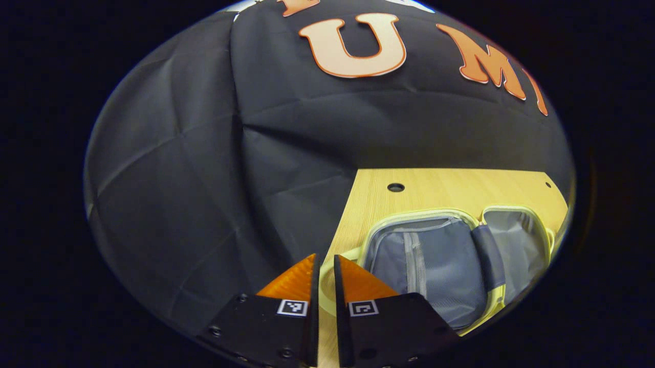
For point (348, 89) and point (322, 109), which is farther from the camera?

Point (322, 109).

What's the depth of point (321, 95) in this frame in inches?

Around 17.3 inches.

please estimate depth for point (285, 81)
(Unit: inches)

Around 16.9 inches.

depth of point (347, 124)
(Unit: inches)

Around 19.4 inches.

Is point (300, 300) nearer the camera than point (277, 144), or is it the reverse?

Point (300, 300).

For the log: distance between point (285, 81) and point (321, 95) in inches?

Around 5.7 inches.

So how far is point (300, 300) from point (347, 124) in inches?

Around 20.8 inches.

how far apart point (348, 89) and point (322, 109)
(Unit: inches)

Around 4.7 inches.

